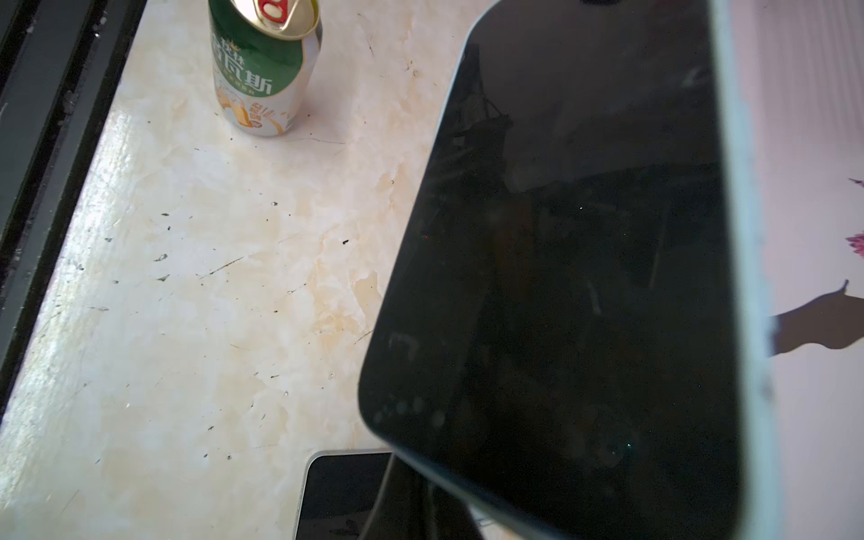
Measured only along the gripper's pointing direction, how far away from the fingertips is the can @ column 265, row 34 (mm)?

149 millimetres

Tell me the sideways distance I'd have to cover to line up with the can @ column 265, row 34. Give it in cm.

left 9.3 centimetres

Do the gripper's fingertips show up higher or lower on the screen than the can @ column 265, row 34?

lower

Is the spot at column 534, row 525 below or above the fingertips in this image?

below

